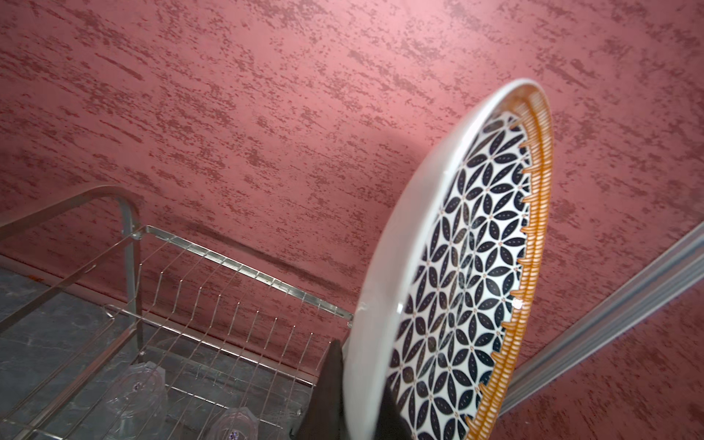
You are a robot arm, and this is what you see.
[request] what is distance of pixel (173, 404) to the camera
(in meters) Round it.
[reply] 0.45 m
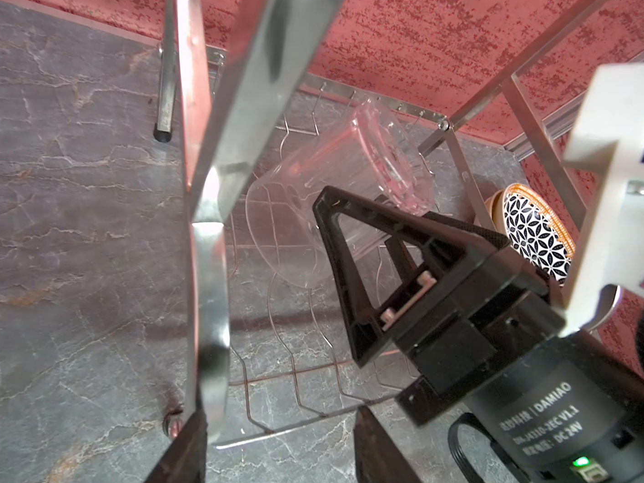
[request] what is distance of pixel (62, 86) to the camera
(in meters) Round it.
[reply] 0.24 m
